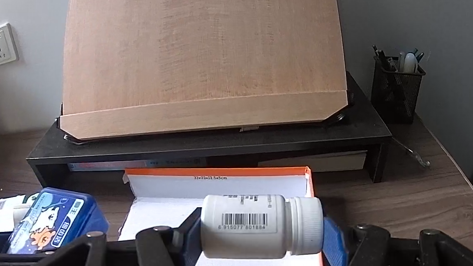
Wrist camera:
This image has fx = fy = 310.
The width across the white bottle at pixel x=238, y=225 works out to 1.1 inches.
The longest measurement of the white bottle at pixel x=238, y=225 is around 2.0 inches.
Weighing the blue box at pixel x=58, y=216 against the white bottle at pixel x=238, y=225 for camera distance, the nearer is the white bottle.
